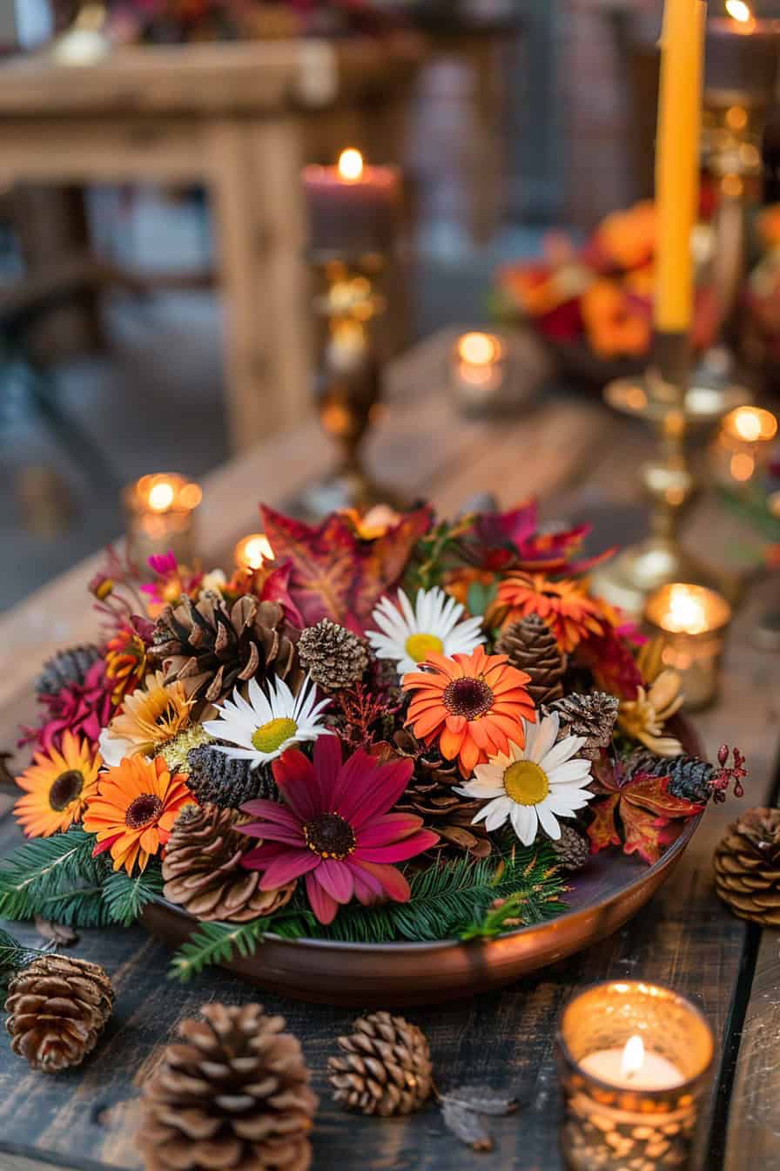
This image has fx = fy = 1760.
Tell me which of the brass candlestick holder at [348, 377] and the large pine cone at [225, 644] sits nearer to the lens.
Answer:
the large pine cone
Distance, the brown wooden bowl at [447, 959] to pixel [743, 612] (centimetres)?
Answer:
about 62.1 cm
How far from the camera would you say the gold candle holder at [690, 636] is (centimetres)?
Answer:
about 125.1 cm
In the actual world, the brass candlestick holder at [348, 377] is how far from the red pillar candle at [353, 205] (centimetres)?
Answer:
about 15.8 cm
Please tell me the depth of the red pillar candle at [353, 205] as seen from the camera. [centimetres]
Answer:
about 160.2 cm
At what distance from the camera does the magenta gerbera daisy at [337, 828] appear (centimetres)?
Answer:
about 95.9 cm
